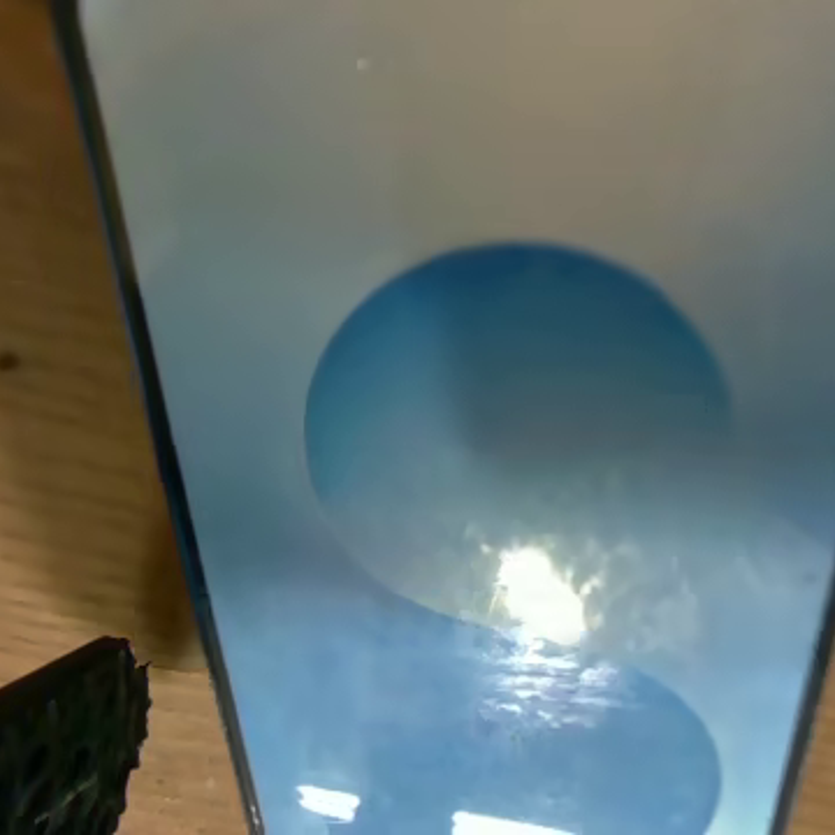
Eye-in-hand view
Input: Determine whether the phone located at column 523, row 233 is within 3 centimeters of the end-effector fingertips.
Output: No.
